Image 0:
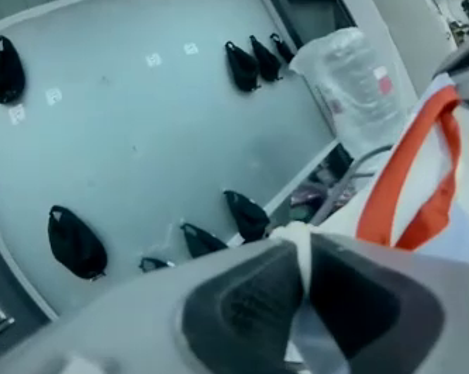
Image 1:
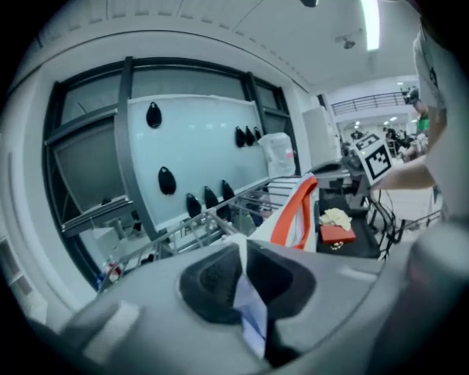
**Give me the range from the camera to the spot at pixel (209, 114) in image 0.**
887 mm.

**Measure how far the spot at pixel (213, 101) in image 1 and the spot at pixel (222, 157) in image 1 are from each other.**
700 mm.

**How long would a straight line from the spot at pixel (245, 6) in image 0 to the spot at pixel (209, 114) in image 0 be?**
728 mm.

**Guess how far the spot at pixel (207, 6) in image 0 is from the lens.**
850 mm.

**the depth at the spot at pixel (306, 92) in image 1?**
2206 mm.

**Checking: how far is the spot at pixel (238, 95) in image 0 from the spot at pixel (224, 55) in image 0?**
219 mm.

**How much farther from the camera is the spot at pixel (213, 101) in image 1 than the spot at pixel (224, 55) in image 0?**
214 mm.

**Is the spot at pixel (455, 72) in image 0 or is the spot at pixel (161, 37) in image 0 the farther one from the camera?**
The spot at pixel (161, 37) in image 0.

